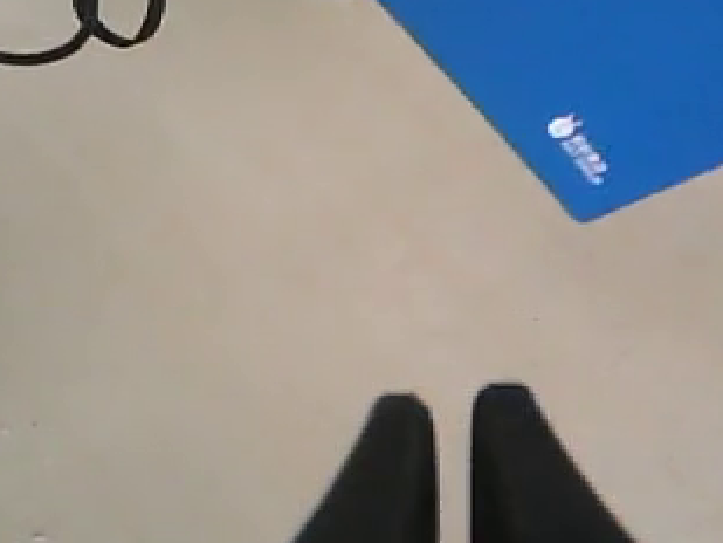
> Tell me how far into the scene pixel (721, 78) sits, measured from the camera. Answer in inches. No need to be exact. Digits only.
14
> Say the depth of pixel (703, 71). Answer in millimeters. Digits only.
367
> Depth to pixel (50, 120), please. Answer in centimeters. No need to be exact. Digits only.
80
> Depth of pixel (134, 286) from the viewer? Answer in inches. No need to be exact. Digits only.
27
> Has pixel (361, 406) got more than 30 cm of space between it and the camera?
yes
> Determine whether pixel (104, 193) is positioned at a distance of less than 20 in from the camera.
no
